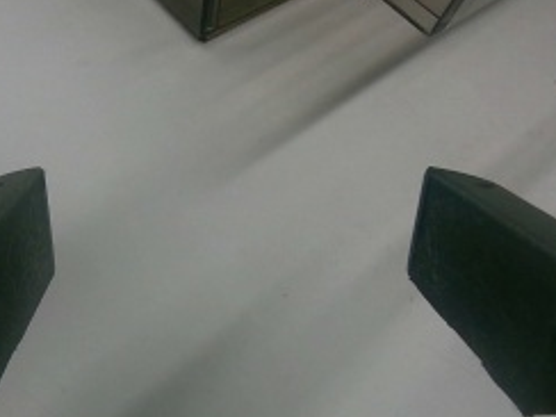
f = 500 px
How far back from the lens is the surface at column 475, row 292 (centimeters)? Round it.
Approximately 9 cm.

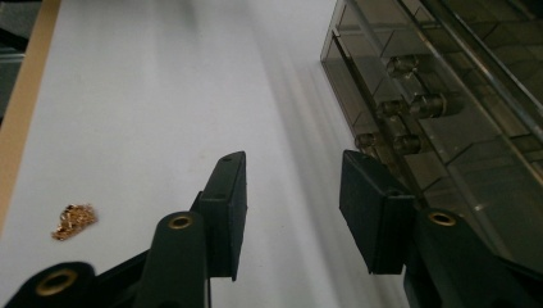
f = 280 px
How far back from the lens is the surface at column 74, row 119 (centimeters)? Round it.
Approximately 20 cm.

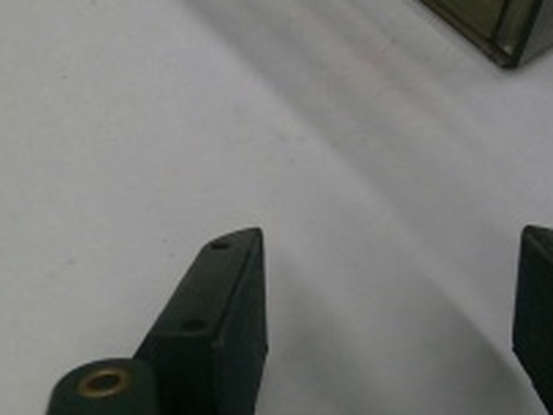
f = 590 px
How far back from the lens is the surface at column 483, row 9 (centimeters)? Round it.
Approximately 14 cm.

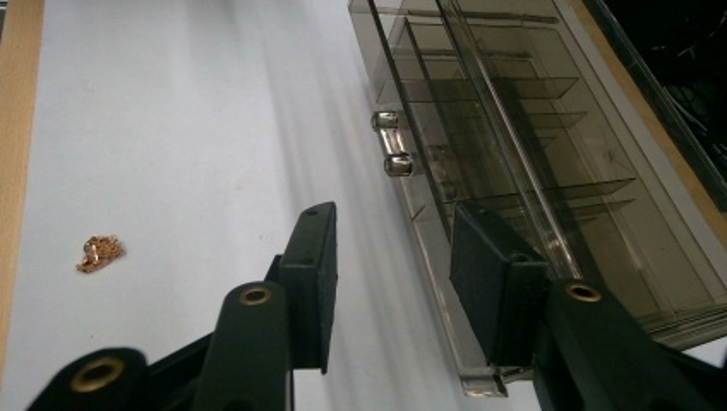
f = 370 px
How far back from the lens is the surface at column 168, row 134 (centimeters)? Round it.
Approximately 25 cm.

